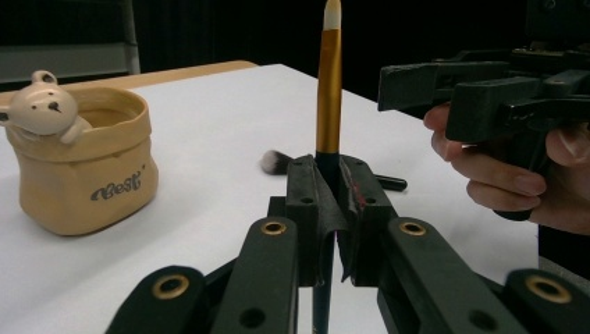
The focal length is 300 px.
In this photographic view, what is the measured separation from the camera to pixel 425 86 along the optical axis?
175 mm

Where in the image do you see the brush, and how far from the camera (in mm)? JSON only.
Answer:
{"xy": [330, 84], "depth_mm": 79}

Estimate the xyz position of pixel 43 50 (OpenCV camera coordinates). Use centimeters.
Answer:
(-111.2, -51.6, 132.4)

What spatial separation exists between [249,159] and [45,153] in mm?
178

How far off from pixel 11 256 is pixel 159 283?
193 millimetres

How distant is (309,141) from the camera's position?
0.378 meters

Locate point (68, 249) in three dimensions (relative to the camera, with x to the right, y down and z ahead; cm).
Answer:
(-14.7, 5.3, 19.4)

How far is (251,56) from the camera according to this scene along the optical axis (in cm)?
148.8

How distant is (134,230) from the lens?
217 mm

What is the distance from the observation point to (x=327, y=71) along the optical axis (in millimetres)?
78

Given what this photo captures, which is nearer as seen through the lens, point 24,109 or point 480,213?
point 24,109

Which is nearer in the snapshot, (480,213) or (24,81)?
(480,213)

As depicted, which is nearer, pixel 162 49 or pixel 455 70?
pixel 455 70

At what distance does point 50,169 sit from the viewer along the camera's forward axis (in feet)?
0.571

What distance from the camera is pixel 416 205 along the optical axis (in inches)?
12.06

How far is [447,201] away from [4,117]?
35.7 cm

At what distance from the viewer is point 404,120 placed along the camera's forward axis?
1.634 feet

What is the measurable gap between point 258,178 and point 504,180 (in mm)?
199
